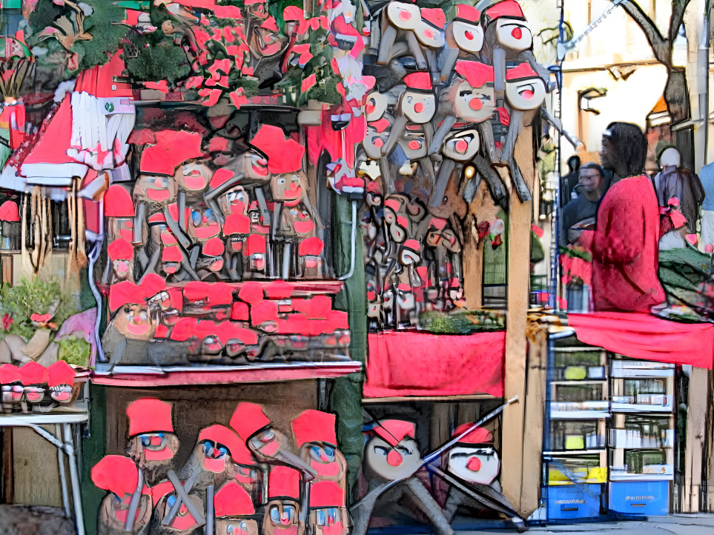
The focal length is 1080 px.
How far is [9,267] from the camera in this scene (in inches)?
186

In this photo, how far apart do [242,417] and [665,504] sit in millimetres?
2361

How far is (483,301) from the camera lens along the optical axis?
5575mm

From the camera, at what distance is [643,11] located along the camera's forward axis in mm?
5610

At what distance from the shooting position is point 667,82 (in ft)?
18.6

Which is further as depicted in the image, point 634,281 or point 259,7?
point 634,281

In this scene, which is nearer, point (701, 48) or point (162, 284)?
point (162, 284)

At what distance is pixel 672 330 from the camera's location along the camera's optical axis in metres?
5.64

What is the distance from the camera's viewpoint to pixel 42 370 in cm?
448

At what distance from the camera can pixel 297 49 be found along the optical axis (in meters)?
4.79

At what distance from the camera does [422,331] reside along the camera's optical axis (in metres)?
5.40

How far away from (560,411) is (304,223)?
172 cm

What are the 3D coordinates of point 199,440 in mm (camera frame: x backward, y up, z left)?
(-4840, -778, 711)

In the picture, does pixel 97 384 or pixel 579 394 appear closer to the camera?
pixel 97 384

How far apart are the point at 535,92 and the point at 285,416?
1986 millimetres

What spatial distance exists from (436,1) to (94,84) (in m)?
1.78

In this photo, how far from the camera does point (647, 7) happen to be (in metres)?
5.61

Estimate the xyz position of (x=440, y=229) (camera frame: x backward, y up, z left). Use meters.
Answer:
(-5.46, 0.19, -0.41)

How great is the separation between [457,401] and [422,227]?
0.91 meters

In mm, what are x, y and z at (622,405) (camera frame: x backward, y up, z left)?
(-5690, -710, -1363)

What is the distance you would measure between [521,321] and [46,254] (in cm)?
236
